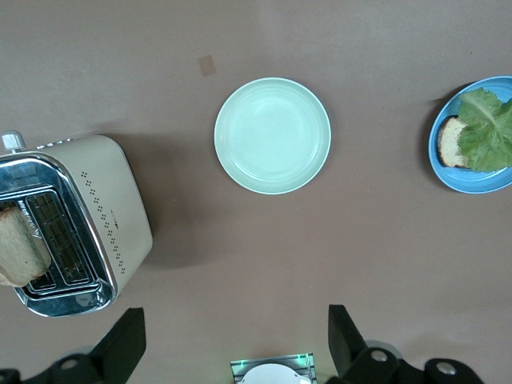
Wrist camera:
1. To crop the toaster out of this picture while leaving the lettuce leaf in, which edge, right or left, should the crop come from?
Left
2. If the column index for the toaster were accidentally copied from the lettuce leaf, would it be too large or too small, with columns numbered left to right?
Too large
